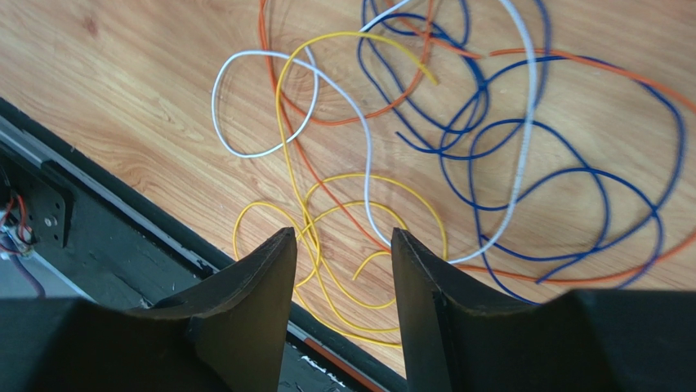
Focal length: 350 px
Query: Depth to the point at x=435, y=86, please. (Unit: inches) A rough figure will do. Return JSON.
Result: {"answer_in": 7}
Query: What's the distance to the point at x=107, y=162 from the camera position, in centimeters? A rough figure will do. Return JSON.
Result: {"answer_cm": 31}
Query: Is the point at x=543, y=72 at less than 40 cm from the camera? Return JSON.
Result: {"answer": true}
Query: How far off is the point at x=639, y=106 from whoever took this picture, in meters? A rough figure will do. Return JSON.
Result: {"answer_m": 0.16}
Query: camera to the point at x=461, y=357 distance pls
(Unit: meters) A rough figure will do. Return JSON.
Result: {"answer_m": 0.06}
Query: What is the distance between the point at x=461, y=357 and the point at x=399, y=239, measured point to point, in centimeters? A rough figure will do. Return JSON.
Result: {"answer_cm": 7}
